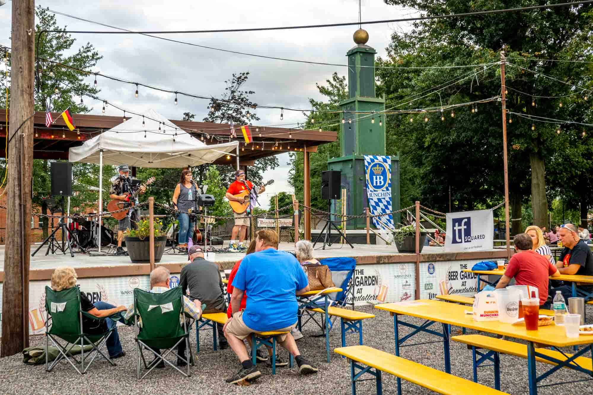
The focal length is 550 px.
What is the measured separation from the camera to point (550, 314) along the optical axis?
409cm

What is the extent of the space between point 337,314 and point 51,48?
75.7 feet

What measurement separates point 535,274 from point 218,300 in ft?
10.5

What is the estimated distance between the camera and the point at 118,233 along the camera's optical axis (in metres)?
9.77

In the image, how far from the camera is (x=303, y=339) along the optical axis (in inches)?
261

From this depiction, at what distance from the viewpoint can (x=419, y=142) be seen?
25938 mm

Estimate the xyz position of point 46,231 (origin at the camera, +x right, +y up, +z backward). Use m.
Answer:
(-8.79, -1.19, -19.41)

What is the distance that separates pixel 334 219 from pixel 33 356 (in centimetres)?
1142

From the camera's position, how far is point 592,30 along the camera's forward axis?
18.8m

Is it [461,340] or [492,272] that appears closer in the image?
[461,340]

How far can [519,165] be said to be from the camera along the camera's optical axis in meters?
21.7

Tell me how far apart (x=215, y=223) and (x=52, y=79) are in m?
12.6

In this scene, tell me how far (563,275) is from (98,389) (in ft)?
17.2

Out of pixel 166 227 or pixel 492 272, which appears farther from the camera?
pixel 166 227

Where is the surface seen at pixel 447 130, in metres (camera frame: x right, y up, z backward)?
(6.17, 2.76, -22.62)

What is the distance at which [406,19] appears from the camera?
8.09 metres

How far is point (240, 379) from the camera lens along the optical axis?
4.78 metres

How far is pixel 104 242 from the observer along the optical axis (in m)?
11.6

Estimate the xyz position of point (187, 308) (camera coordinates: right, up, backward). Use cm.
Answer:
(-103, -104, -520)

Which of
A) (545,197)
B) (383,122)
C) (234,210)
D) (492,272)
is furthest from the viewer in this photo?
(545,197)

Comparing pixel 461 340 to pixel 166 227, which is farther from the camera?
pixel 166 227

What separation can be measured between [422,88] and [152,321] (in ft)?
59.2

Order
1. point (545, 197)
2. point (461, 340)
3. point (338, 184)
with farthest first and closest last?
point (545, 197) > point (338, 184) > point (461, 340)
